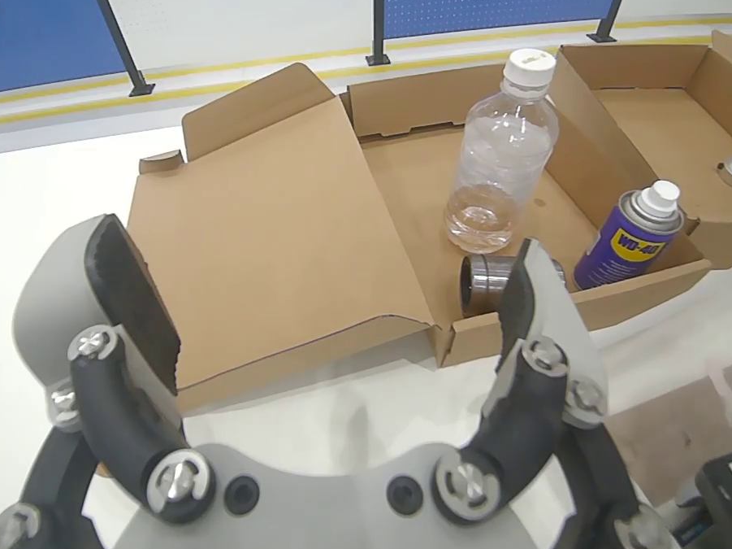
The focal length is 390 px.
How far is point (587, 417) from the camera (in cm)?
7.8
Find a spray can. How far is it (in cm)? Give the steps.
Pixel: (646, 220)
Endpoints: (607, 218), (653, 259)
Apparent span = sqrt((653 - 607)^2 + (259 - 218)^2) = 62 px
Real span: about 4.3 cm
Distance = focal length * real span / apparent span = 390 * 4.3 / 62 = 27.0 cm
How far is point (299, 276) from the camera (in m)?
0.314
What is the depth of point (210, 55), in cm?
225.7
